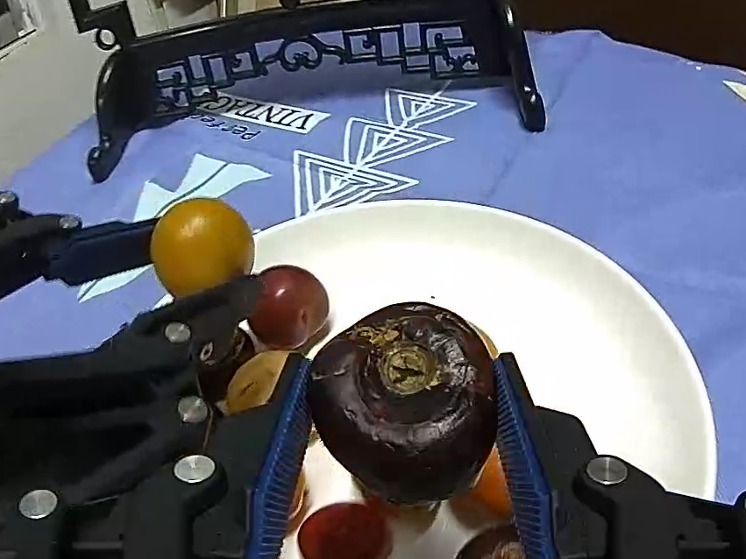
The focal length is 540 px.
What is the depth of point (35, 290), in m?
0.318
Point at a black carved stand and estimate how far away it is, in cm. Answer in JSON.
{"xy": [460, 31], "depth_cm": 43.7}
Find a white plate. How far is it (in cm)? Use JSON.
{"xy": [597, 352], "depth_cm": 23.0}
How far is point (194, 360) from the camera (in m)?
0.132
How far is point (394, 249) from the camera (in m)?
0.287
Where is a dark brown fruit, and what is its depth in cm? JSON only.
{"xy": [401, 399], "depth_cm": 10.4}
